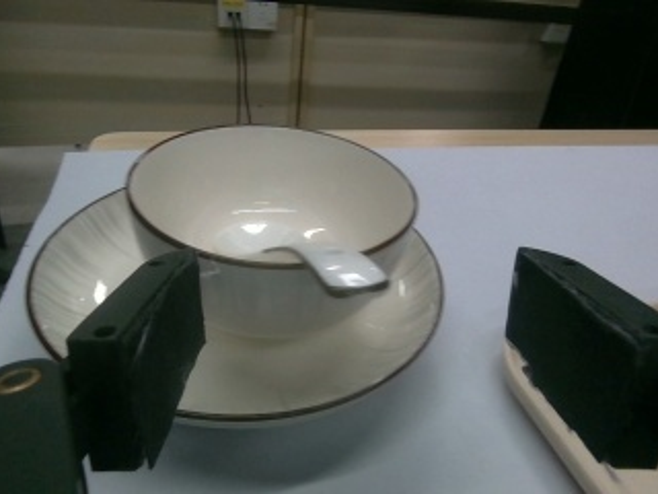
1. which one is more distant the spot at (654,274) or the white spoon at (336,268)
spot at (654,274)
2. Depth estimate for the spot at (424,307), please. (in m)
0.198
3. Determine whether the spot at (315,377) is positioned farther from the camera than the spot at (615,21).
No
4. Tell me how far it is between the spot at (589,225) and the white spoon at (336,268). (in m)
0.286
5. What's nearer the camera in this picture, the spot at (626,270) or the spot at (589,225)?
spot at (626,270)
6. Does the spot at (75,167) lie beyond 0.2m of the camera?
Yes
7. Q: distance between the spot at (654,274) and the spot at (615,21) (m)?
1.246
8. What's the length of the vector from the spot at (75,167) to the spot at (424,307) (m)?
0.275
